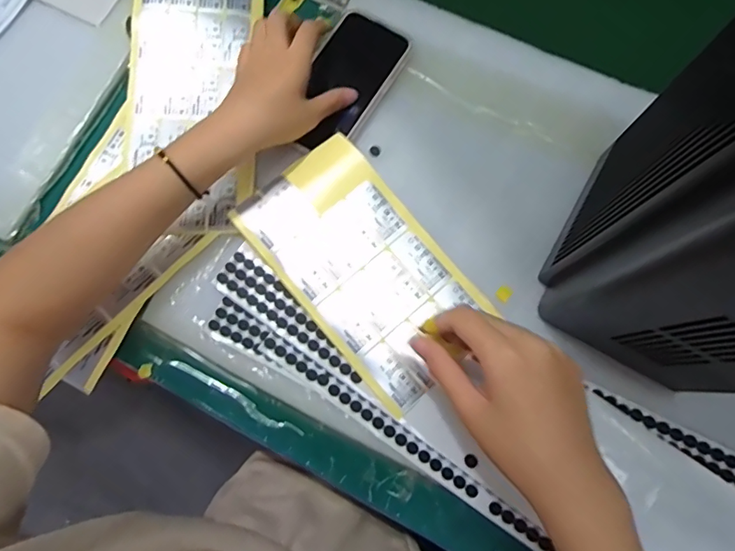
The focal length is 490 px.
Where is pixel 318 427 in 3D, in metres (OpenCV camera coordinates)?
(-0.040, 0.123, 0.398)

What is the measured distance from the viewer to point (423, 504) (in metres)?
0.388

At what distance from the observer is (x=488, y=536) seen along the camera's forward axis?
0.379 m

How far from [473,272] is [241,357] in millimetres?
212

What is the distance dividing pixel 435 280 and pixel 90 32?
410mm

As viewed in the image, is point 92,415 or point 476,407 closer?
point 476,407

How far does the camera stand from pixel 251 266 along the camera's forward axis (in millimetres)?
420

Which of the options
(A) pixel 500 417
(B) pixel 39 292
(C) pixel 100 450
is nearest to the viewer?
(A) pixel 500 417

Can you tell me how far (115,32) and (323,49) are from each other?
20.3 centimetres

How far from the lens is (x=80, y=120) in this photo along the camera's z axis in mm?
459

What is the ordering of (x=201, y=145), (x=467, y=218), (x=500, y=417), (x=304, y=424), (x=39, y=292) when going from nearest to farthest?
1. (x=500, y=417)
2. (x=39, y=292)
3. (x=201, y=145)
4. (x=304, y=424)
5. (x=467, y=218)

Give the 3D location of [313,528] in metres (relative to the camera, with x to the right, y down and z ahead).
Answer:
(-0.052, 0.246, 0.477)

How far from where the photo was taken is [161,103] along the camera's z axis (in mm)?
463

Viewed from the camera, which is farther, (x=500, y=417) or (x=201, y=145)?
(x=201, y=145)

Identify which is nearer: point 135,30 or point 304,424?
point 304,424

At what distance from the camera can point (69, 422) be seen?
1029mm

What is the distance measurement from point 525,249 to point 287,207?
20.9 centimetres

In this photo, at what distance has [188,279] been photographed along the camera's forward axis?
42.4 cm

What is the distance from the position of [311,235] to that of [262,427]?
0.162 m

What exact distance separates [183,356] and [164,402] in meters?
0.734

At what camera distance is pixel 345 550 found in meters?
0.462

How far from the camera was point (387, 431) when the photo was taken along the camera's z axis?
0.388 meters

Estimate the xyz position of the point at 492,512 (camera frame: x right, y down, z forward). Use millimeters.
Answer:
(95, 182, 375)
